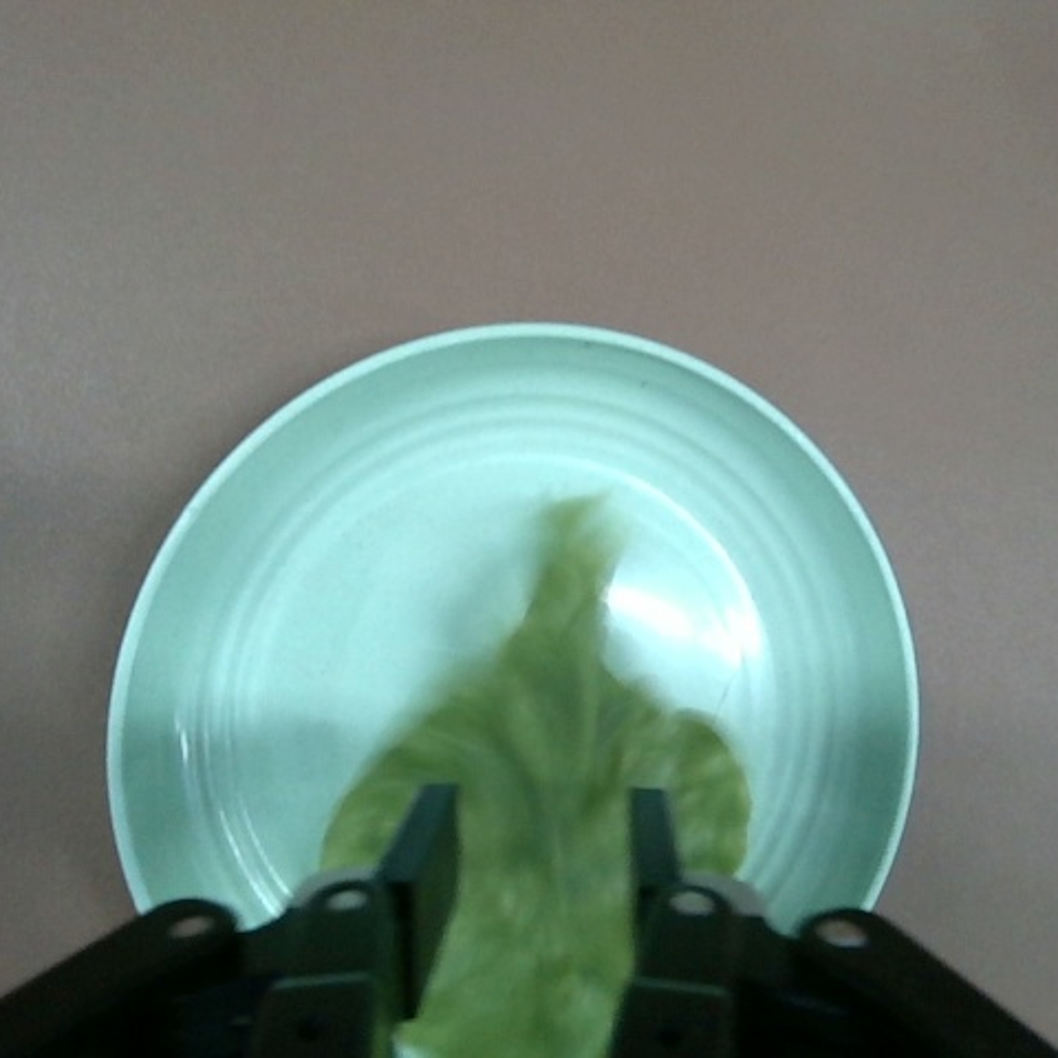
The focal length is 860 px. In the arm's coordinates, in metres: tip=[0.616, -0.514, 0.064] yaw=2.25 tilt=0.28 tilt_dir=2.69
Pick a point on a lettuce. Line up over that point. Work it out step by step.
Lettuce: at (545, 728)
Going straight down, the gripper lands at: (507, 798)
Offset right in the image ~ 0.011 m
Offset up in the image ~ 0.015 m
Image right, in the arm's axes = (cos(yaw), sin(yaw)) = (cos(2.25), sin(2.25)) = (-0.628, 0.778)
Image up, in the arm's axes = (-sin(yaw), cos(yaw)) = (-0.778, -0.628)
Move = offset right * image right + offset up * image up = 0.011 * (-0.628, 0.778) + 0.015 * (-0.778, -0.628) = (-0.019, -0.001) m
Target = tip + move = (0.616, -0.514) + (-0.019, -0.001) = (0.597, -0.515) m
Length of the move = sqrt((-0.019)**2 + (-0.001)**2) = 0.019 m
Lined up before moving (within 0.02 m)? 0.019 < 0.02, so yes
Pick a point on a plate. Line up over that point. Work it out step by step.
Plate: at (305, 574)
Going straight down, the gripper lands at: (507, 798)
Offset right in the image ~ -0.048 m
Offset up in the image ~ 0.055 m
Image right, in the arm's axes = (cos(yaw), sin(yaw)) = (cos(2.25), sin(2.25)) = (-0.628, 0.778)
Image up, in the arm's axes = (-sin(yaw), cos(yaw)) = (-0.778, -0.628)
Move = offset right * image right + offset up * image up = -0.048 * (-0.628, 0.778) + 0.055 * (-0.778, -0.628) = (-0.013, -0.072) m
Target = tip + move = (0.616, -0.514) + (-0.013, -0.072) = (0.603, -0.586) m
Length of the move = sqrt((-0.013)**2 + (-0.072)**2) = 0.073 m
Lined up before moving (within 0.02 m)? 0.073 >= 0.02, so no
